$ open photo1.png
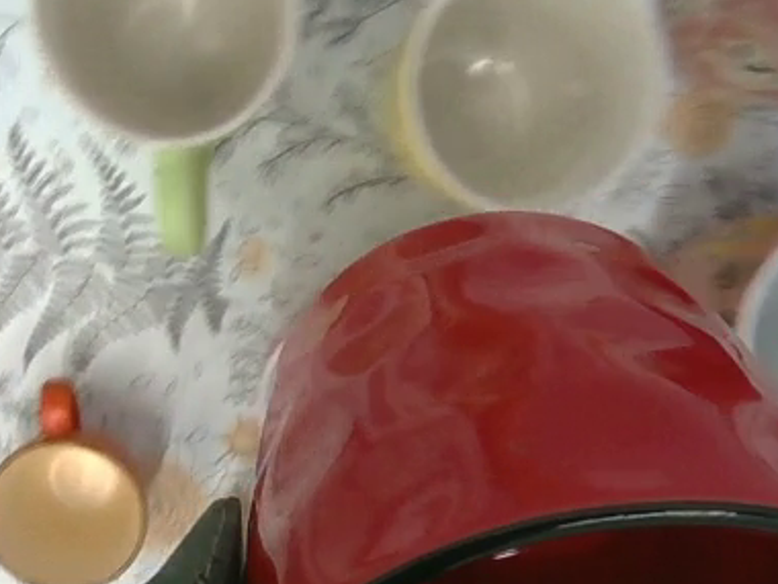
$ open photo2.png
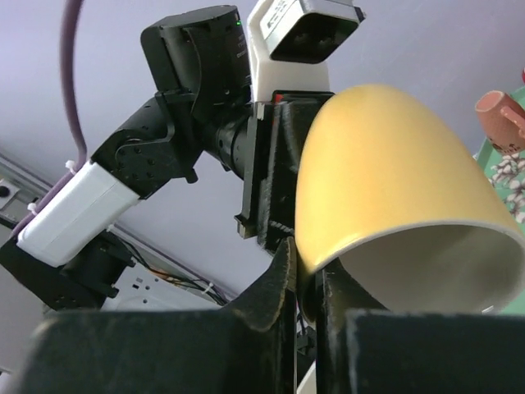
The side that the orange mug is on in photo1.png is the left.
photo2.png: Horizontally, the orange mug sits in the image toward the right.
